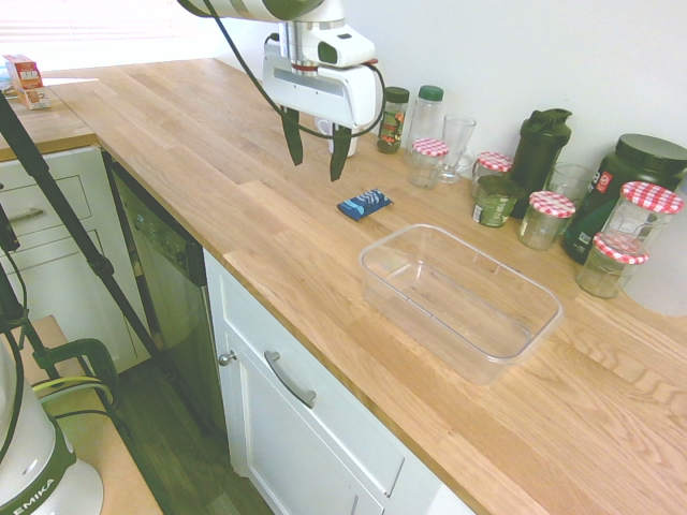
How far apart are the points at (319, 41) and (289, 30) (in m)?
0.04
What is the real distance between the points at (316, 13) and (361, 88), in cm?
10.2
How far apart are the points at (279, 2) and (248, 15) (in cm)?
5.7
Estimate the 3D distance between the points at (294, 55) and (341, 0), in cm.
8.7
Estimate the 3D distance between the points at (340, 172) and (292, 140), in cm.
9.9
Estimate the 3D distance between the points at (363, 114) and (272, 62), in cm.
17.6
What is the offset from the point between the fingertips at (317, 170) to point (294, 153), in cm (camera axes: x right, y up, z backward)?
-3.7, 2.7, -0.3
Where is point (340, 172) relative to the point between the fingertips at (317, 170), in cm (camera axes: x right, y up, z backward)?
3.9, -1.0, 3.2
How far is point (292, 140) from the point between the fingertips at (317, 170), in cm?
6.1
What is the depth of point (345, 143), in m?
0.61
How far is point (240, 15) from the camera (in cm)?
47.6
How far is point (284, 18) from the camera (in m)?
0.46
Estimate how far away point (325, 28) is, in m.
0.52
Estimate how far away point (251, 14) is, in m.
0.46
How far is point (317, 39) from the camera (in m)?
0.52
